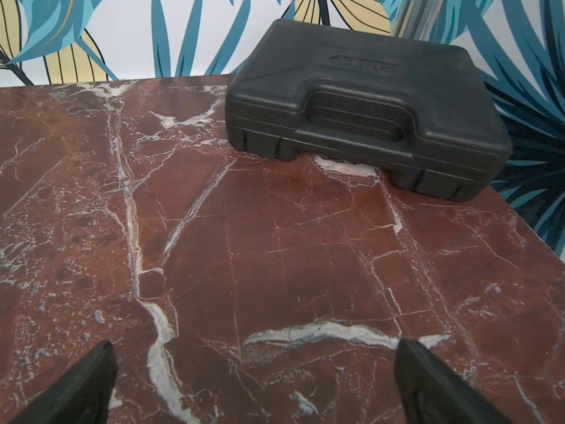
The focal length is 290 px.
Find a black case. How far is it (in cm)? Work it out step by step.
Position in the image: (363, 98)
Opposite edges: (238, 72), (508, 136)
Size in pixels = √((508 - 238)² + (136 - 72)²) = 277 px
True size ≈ 22.5 cm
Distance = focal length · true size / size in pixels = 290 · 22.5 / 277 = 23.6 cm
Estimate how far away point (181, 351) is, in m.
0.175
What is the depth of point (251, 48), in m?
0.418
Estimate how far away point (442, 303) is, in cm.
20.0
